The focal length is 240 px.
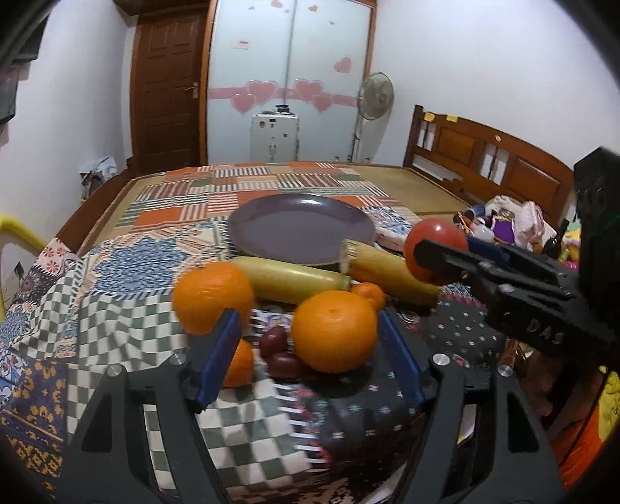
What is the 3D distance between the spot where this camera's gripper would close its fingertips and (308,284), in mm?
72

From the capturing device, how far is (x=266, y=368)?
0.530 ft

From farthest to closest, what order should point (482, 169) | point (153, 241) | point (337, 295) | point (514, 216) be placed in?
point (482, 169)
point (514, 216)
point (153, 241)
point (337, 295)

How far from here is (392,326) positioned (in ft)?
0.321

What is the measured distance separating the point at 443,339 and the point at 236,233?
10.17 inches

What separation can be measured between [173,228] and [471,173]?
59.33 inches

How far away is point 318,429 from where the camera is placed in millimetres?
124

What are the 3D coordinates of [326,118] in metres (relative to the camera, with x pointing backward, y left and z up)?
(-2.032, -0.153, 1.263)

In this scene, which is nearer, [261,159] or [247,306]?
[247,306]

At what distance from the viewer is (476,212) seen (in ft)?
3.013

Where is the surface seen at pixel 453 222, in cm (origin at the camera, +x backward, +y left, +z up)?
(-92.7, -63.7, 12.4)

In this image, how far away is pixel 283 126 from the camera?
1.615 m

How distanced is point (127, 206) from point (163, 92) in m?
1.981

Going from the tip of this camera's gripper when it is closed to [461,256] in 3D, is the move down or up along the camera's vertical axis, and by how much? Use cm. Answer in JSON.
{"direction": "up", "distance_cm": 3.1}

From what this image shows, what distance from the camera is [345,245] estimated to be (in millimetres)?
227

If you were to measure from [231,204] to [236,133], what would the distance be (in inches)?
55.58

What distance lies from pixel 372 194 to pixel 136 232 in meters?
0.971

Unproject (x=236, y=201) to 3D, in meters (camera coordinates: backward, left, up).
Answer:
(-0.847, 0.277, 0.181)

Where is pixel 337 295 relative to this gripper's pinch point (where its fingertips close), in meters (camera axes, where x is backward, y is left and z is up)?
(-0.036, -0.019, 0.003)

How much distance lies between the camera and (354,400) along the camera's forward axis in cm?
14.3

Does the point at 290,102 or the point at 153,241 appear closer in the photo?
the point at 153,241

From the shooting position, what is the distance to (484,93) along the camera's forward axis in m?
0.890

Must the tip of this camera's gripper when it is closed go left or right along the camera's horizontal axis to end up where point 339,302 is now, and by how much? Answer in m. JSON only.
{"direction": "right", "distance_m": 0.020}

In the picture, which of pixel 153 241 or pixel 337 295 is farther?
pixel 153 241

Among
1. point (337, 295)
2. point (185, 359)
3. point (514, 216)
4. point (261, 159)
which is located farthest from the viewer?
point (261, 159)

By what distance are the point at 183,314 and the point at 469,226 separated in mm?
1057

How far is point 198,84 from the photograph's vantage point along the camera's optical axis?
6.102 feet
